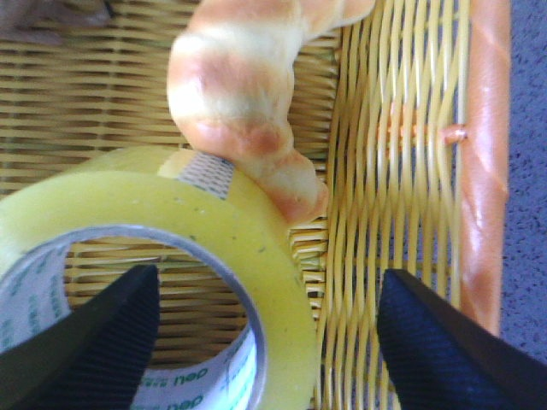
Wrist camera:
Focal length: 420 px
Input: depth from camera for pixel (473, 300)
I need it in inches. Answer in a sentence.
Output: The distance between the lens and pixel (473, 300) is 5.4 in.
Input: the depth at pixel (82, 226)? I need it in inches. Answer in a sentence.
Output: Judging by eye, pixel (82, 226) is 4.3 in from the camera.
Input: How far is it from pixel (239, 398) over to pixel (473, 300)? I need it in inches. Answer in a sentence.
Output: The distance of pixel (239, 398) from pixel (473, 300) is about 3.2 in.
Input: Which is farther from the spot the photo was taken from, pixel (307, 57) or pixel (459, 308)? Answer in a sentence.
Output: Between pixel (459, 308) and pixel (307, 57), the one that lies farther from the camera is pixel (307, 57).
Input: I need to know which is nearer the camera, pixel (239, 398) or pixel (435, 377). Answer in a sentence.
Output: In the comparison between pixel (239, 398) and pixel (435, 377), the closer to the camera is pixel (435, 377).
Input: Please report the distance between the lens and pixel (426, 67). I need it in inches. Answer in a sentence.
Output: Judging by eye, pixel (426, 67) is 6.1 in from the camera.
